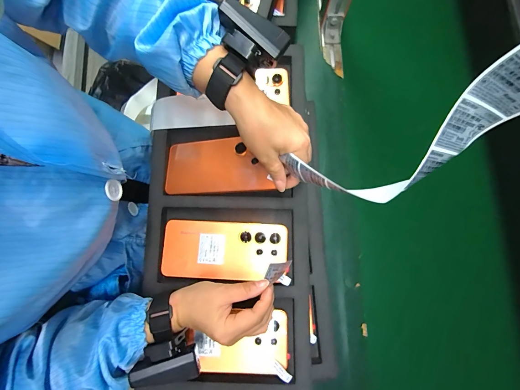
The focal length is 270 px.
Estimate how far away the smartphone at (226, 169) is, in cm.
37.1
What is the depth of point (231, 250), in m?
0.366
